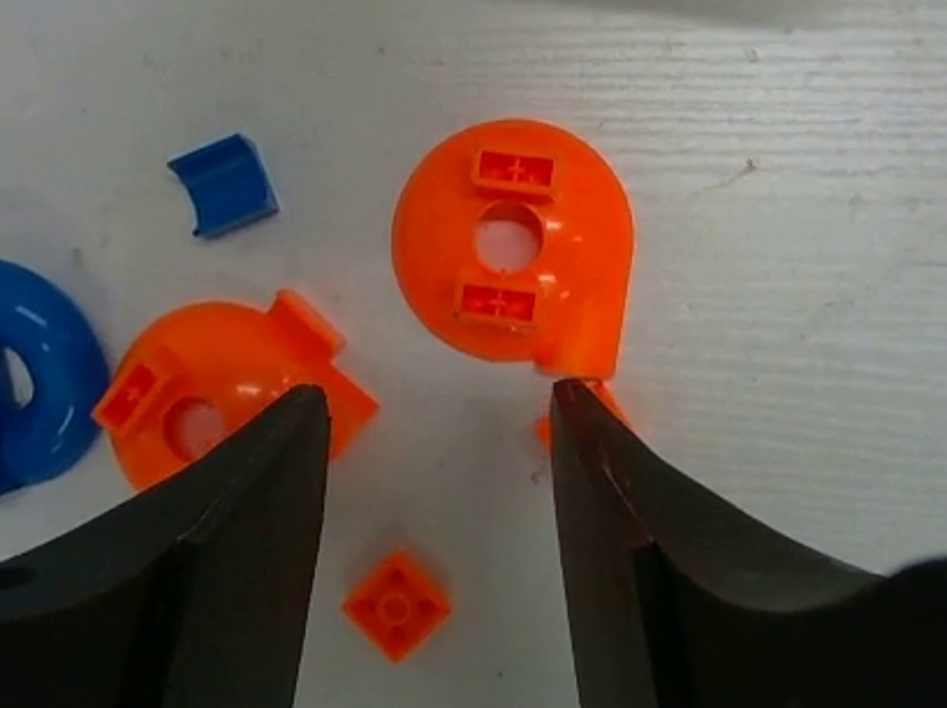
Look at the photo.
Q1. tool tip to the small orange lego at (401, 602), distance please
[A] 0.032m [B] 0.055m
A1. B

